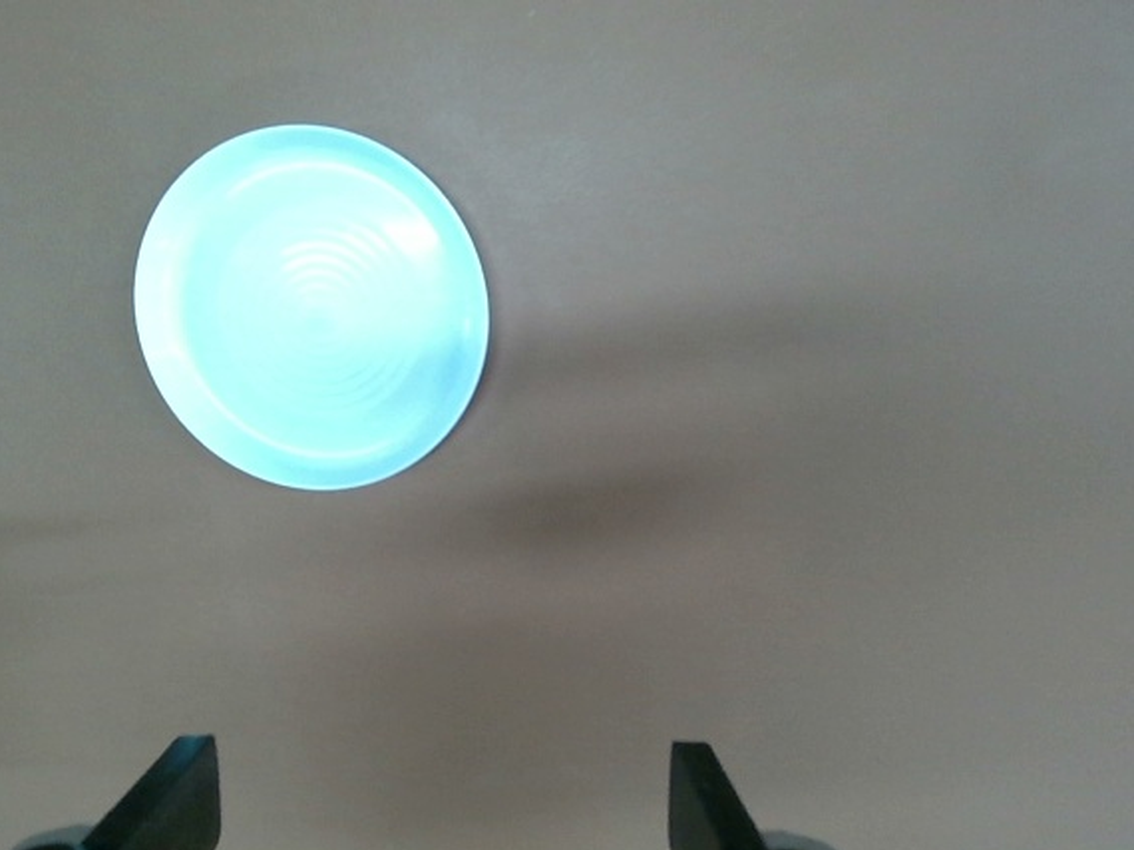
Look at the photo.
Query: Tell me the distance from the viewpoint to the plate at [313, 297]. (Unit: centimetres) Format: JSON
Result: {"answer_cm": 41.2}
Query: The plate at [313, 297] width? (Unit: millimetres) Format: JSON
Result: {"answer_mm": 187}
